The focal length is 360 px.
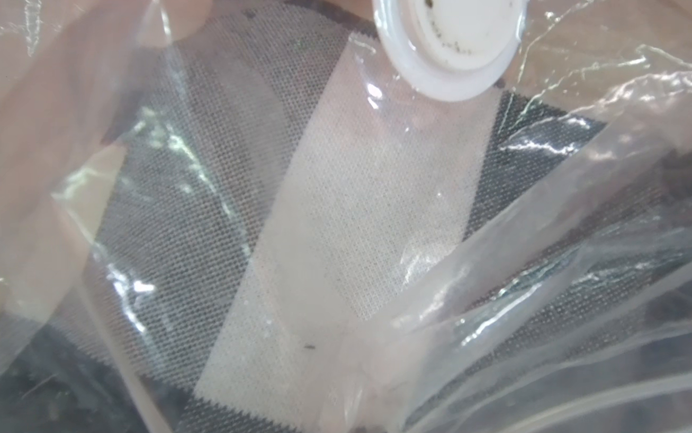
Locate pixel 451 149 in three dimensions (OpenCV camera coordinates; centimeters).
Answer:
(3.6, -2.1, 12.1)

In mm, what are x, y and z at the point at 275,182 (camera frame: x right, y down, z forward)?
(-22, -10, 118)

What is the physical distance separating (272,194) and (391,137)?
0.141 ft

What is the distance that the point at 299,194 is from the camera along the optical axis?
0.118m

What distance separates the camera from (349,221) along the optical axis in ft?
0.387

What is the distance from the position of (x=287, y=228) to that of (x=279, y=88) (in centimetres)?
4.3

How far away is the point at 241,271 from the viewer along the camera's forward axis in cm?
11.6

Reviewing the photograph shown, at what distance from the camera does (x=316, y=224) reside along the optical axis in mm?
118

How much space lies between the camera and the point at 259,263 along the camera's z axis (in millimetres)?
116

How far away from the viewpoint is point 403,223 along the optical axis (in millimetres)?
118

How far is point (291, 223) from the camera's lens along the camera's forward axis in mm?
118

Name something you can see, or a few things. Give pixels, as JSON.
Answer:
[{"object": "cap", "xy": [454, 14]}]

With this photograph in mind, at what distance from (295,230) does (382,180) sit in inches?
1.28

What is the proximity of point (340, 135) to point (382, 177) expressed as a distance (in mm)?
19

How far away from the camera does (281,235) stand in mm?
117
